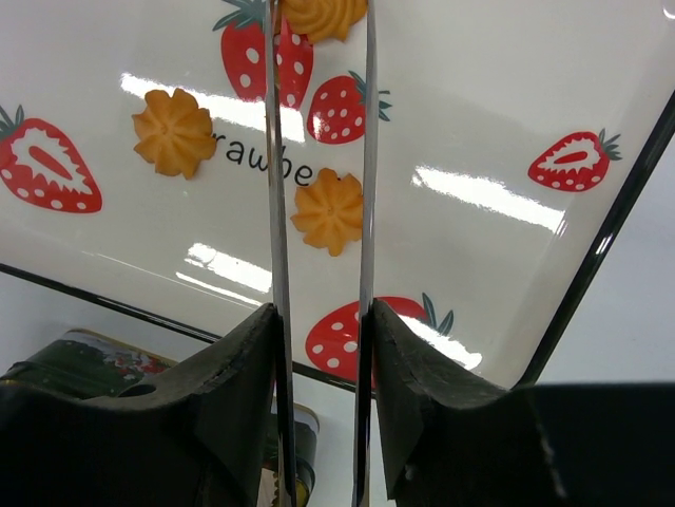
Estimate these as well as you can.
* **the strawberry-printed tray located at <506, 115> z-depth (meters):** 0.209
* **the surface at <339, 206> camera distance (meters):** 0.222
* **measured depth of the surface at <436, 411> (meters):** 0.047
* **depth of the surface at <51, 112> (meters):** 0.216
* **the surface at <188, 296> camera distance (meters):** 0.240
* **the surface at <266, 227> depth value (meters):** 0.228
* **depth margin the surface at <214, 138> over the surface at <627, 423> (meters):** 0.184
